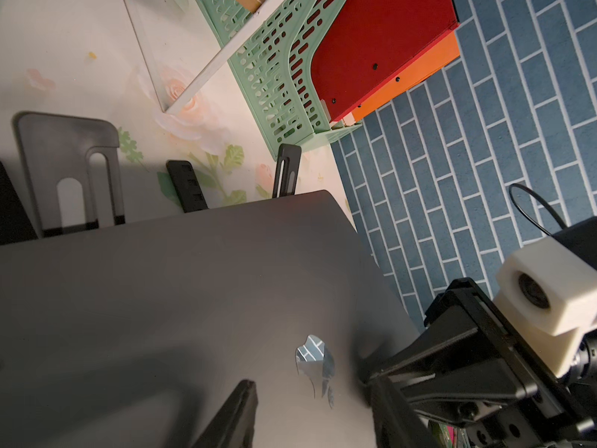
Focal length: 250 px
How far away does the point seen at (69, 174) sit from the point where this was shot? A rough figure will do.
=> 10 cm
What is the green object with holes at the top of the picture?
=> A plastic basket or holder
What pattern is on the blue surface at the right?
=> It has a brick-like pattern of blue rectangles separated by pale lines.
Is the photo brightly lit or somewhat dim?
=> Somewhat dim, with soft shadows
